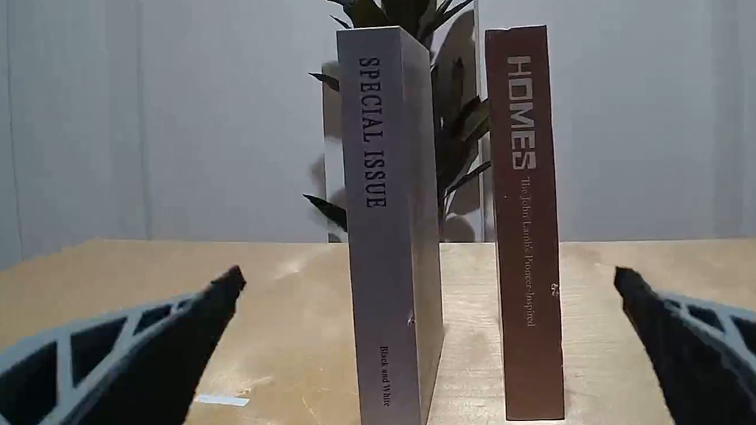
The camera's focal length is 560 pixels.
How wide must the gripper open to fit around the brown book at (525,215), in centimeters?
roughly 4.1 centimeters
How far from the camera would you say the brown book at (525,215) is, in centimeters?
roughly 37.3 centimeters
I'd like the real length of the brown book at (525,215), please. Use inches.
roughly 10.6 inches
